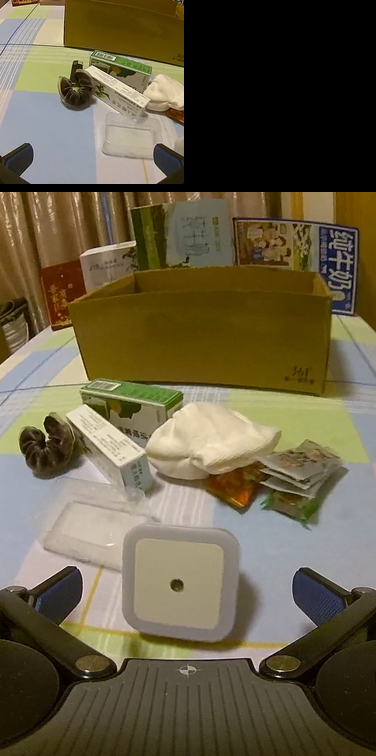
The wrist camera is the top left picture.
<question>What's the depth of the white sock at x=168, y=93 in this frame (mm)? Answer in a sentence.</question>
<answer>It's 303 millimetres away.</answer>
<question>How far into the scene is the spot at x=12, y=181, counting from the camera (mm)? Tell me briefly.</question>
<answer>Roughly 67 millimetres.</answer>
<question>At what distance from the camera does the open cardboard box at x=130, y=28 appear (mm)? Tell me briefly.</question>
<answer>About 407 millimetres from the camera.</answer>
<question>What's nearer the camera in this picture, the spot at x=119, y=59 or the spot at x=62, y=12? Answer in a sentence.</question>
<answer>It looks like the spot at x=119, y=59 is nearer.</answer>
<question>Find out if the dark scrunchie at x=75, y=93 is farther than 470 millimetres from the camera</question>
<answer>no</answer>
